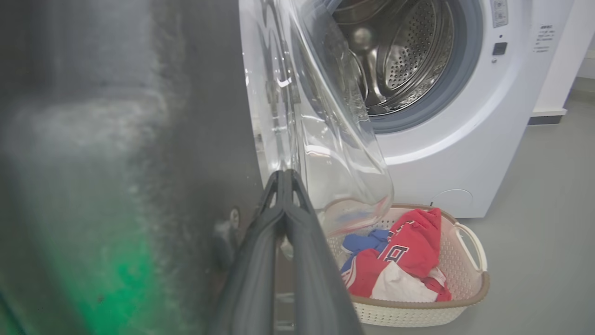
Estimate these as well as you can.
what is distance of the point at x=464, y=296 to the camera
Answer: 42.9 cm
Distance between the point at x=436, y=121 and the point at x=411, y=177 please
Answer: 15.4 cm
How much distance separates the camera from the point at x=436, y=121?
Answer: 51.3 cm
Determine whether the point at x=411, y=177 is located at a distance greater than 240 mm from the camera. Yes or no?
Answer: yes
